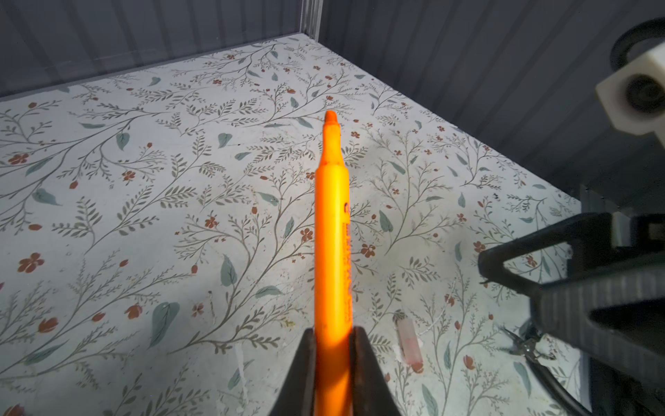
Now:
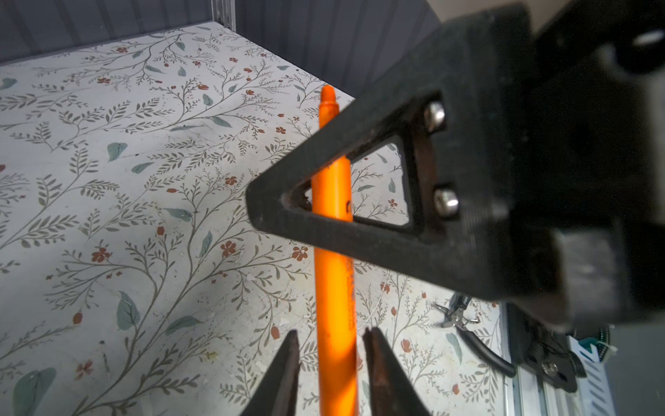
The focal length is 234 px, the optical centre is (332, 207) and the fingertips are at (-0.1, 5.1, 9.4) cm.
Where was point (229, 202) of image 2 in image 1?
[309, 195]
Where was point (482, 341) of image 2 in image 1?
[557, 380]
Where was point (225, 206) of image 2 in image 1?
[305, 197]
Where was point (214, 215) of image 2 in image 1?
[296, 204]
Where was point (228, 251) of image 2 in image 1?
[306, 237]
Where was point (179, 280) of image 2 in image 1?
[267, 254]
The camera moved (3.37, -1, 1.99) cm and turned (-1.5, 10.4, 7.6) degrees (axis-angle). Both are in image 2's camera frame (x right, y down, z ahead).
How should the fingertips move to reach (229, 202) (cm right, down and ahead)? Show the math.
Same point in image 1: (309, 195)
Lens distortion: small
With the camera's turn undone = (309, 195) rotated by (1.5, -10.4, -7.6) degrees = (263, 194)
Disparity in x = 263 - 229 = 34 px
Pixels from centre = 263 - 332 = -69 px
Depth = (focal length * move right - pixels from centre * move ahead) / disparity = (234 * 3.37 - (-69) * 1.99) / 34 = (788.58 - (-137.31)) / 34 = 925.89 / 34 = 27.2 cm
Right of the camera = (x - centre x) * depth / focal length = (229 - 332) * 27.2 / 234 = -12.0 cm
Down from the camera = (y - centre y) * depth / focal length = (202 - 207) * 27.2 / 234 = -0.6 cm
Offset = (right, down, depth) - fingertips = (-12.0, -0.6, 27.2) - (-0.1, 5.1, 9.4) = (-11.9, -5.7, 17.8) cm
Between the fingers? no
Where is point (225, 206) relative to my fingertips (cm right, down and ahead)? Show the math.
Same point in image 1: (305, 197)
Lens distortion: small
With the camera's turn undone = (305, 197) rotated by (1.5, -10.4, -7.6) degrees = (259, 197)
Disparity in x = 259 - 225 = 34 px
Pixels from centre = 259 - 332 = -73 px
Depth = (focal length * move right - pixels from centre * move ahead) / disparity = (234 * 3.37 - (-73) * 1.99) / 34 = (788.58 - (-145.27)) / 34 = 933.85 / 34 = 27.5 cm
Right of the camera = (x - centre x) * depth / focal length = (225 - 332) * 27.5 / 234 = -12.6 cm
Down from the camera = (y - centre y) * depth / focal length = (206 - 207) * 27.5 / 234 = -0.1 cm
Offset = (right, down, depth) - fingertips = (-12.6, -0.1, 27.5) - (-0.1, 5.1, 9.4) = (-12.5, -5.2, 18.1) cm
Between the fingers? no
